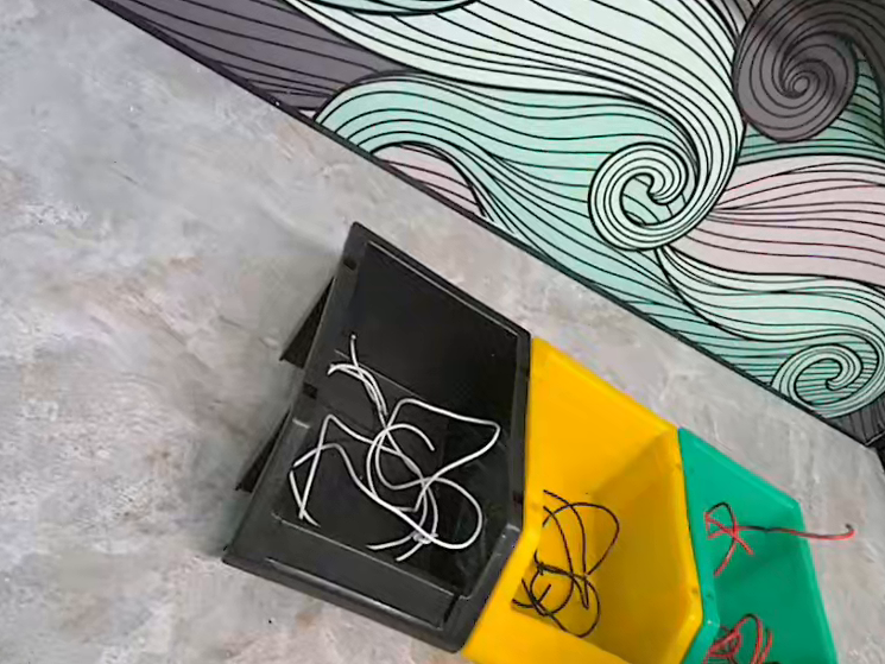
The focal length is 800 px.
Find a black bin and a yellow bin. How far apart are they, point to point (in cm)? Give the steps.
Black bin: at (442, 352), depth ≈ 48.3 cm
Yellow bin: at (600, 446), depth ≈ 53.1 cm
Difference in the image plane ≈ 11.2 cm
Depth difference = 53.1 - 48.3 = 4.8 cm
Straight-line distance = sqrt(difference in the image plane^2 + depth difference^2) = sqrt(11.2^2 + 4.8^2) = 12.2 cm
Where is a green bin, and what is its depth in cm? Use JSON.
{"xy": [766, 585], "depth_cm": 55.9}
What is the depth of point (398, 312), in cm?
46.5
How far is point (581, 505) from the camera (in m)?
0.551
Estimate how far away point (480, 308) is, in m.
0.466
